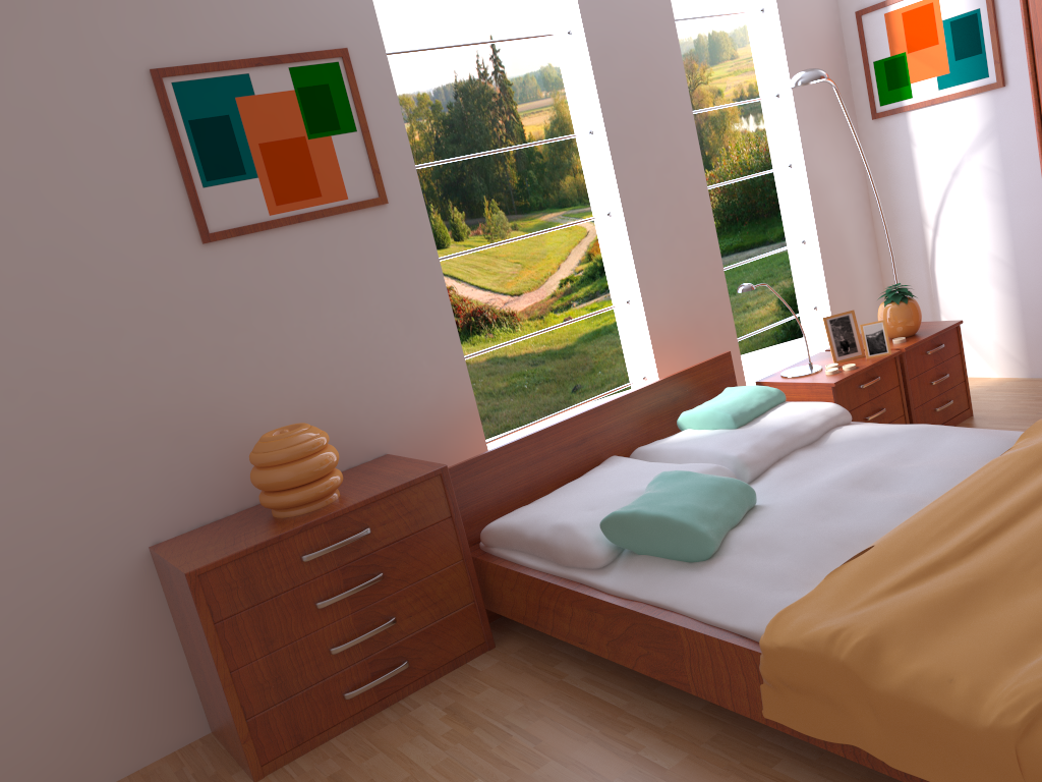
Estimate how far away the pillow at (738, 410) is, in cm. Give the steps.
Edges: (677, 425), (785, 395)
Real size ≈ 41.6 cm
Size in the image = sqrt((785 - 677)^2 + (425 - 395)^2) = 112 px
Focal length ≈ 900 px
Depth = focal length * real size / size in the image = 900 * 41.6 / 112 = 334.3 cm
